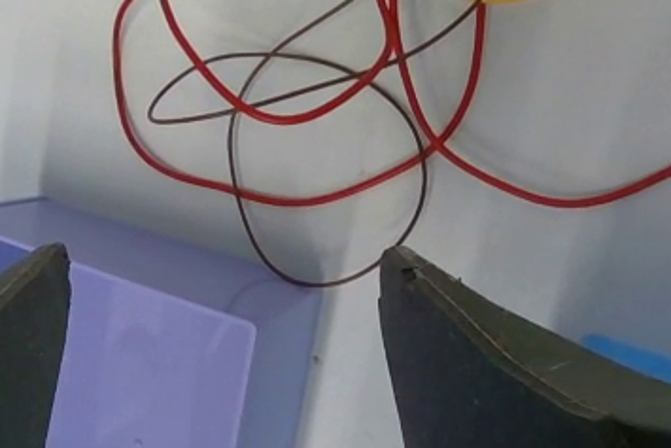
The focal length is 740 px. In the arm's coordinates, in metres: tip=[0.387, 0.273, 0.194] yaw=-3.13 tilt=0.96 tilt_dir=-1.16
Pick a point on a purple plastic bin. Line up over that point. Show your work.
Purple plastic bin: at (188, 354)
Spot straight below the gripper: (433, 208)
Offset right in the picture ≈ -0.117 m
Offset up in the picture ≈ -0.075 m
Picture right, in the arm's axes = (cos(yaw), sin(yaw)) = (cos(-3.13), sin(-3.13)) = (-1.000, -0.012)
Picture up, in the arm's axes = (-sin(yaw), cos(yaw)) = (0.012, -1.000)
Move = offset right · picture right + offset up · picture up = -0.117 · (-1.000, -0.012) + (-0.075) · (0.012, -1.000) = (0.116, 0.076) m
Goal = tip + move = (0.387, 0.273) + (0.116, 0.076) = (0.503, 0.349) m
Distance to move = √(0.116² + 0.076²) = 0.139 m
Lined up before moving (within 0.02 m)? 0.139 ≥ 0.02, so no
